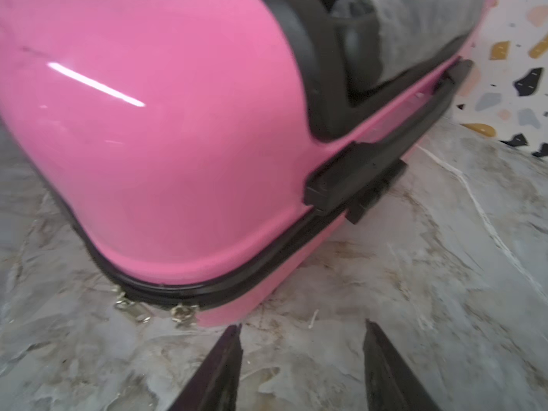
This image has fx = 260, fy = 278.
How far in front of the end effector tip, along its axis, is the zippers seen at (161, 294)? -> about 3.6cm
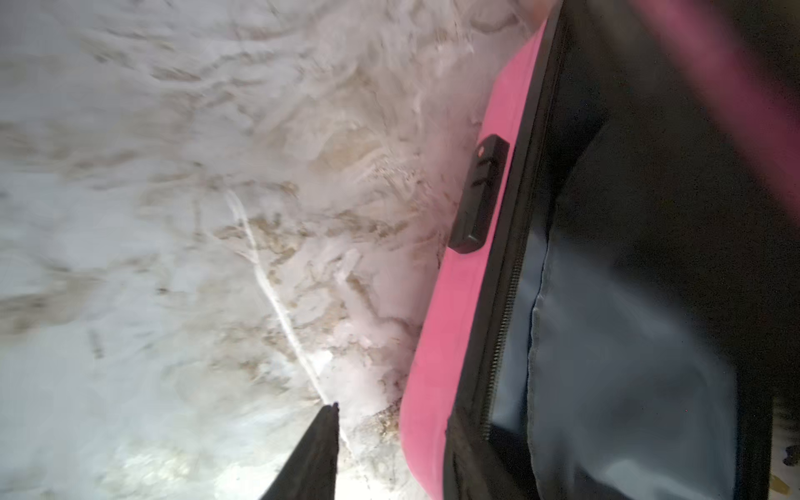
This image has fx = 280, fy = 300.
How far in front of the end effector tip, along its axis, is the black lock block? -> about 11.3cm
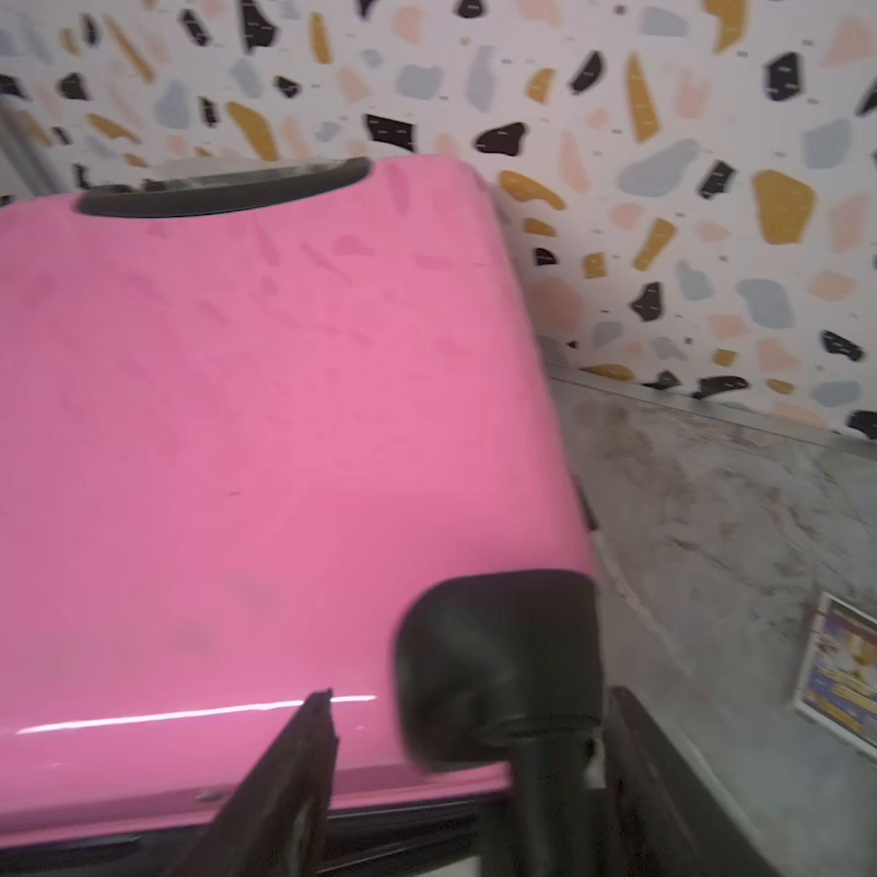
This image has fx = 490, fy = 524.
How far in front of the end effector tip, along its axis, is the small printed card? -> about 17.1cm
